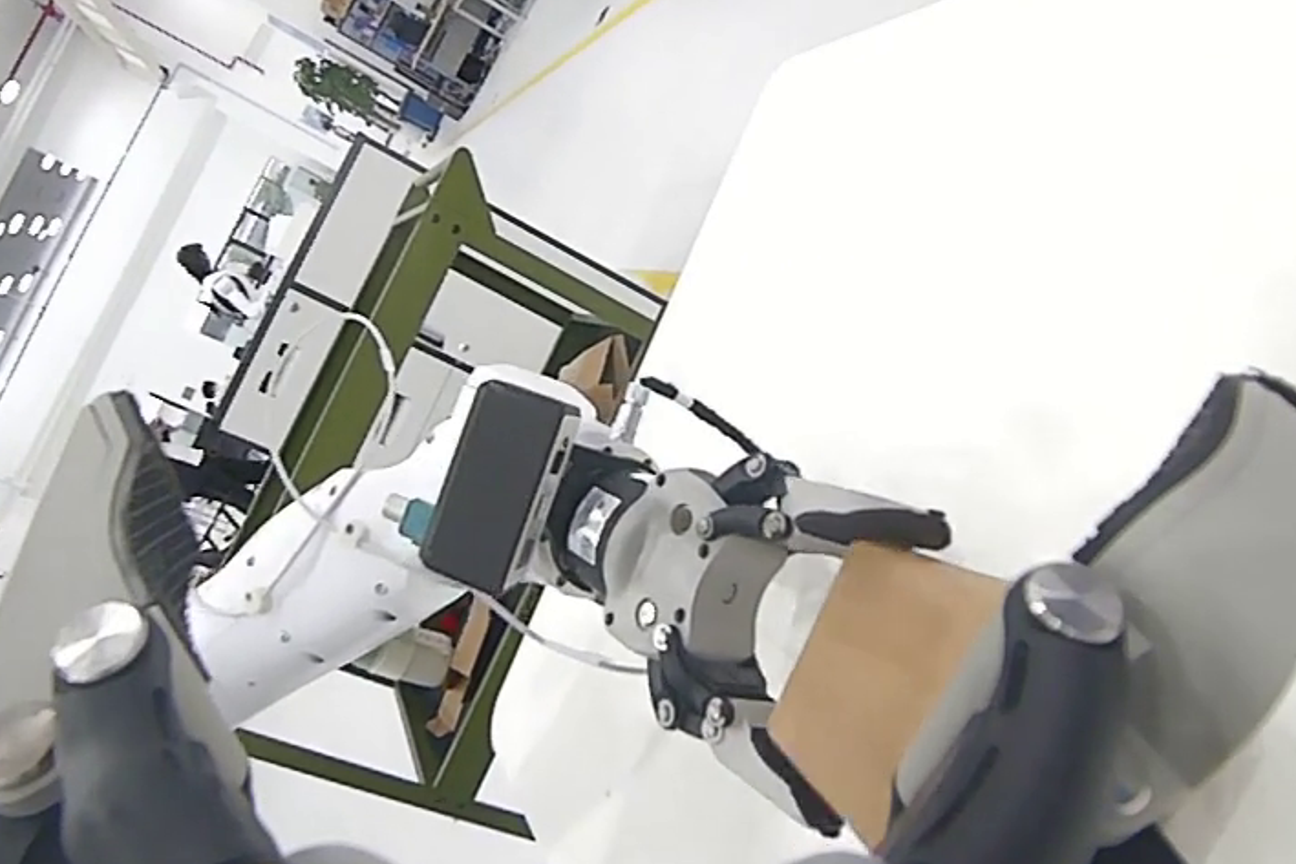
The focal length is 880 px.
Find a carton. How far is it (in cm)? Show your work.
Pixel: (887, 656)
Edges: (815, 790), (935, 559)
Apparent span = sqrt((935 - 815)^2 + (790 - 559)^2) = 260 px
True span ≈ 7.8 cm
Depth = focal length * true span / apparent span = 880 * 7.8 / 260 = 26.4 cm
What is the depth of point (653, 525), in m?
0.348
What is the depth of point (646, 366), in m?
0.689
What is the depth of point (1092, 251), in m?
0.366
